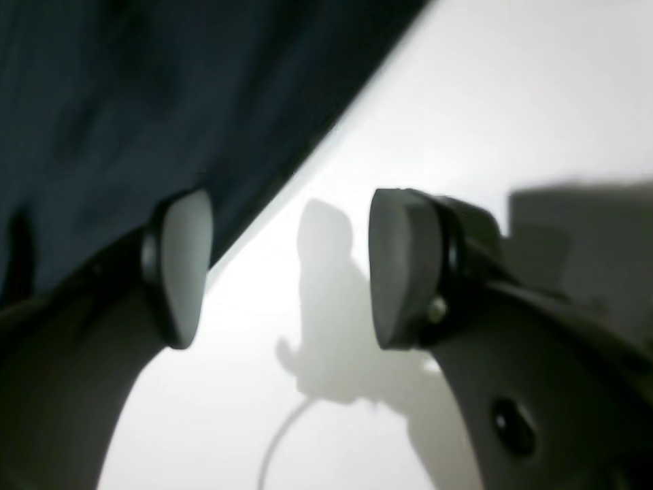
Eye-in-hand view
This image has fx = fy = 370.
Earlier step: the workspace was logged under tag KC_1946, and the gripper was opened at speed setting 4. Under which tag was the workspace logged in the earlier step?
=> KC_1946
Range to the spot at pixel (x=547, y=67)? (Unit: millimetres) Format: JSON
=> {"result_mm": 131}
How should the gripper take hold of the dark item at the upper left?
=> Pinch it gently near its edge and lift it slowly.
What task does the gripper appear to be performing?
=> Handling a dark cloth
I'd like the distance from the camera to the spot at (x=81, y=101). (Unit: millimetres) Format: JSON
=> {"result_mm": 242}
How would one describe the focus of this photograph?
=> Soft and blurry overall
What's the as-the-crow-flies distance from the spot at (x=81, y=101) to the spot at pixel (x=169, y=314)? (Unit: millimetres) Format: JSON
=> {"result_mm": 239}
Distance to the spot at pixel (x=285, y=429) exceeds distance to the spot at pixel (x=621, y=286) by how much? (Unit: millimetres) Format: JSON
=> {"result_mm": 58}
